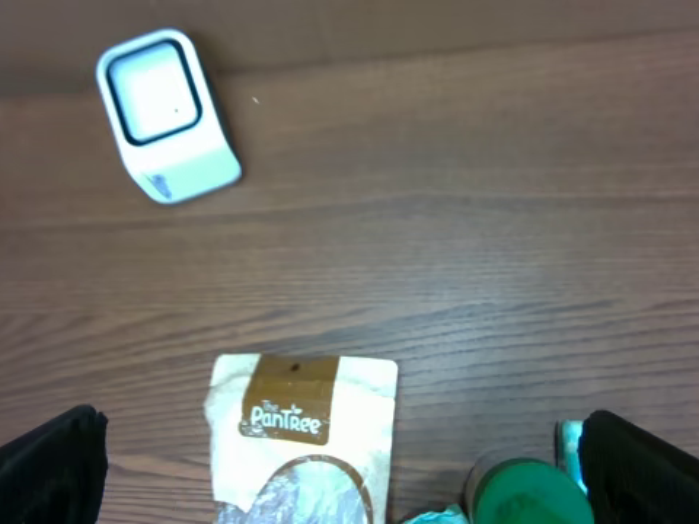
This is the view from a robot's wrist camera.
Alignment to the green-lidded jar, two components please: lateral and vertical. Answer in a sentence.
You'd go 9.4 cm to the right and 15.9 cm down.
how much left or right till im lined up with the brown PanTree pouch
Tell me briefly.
Something like 4.2 cm to the left.
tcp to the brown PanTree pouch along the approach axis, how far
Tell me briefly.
Around 19.3 cm to go.
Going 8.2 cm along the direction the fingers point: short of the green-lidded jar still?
yes
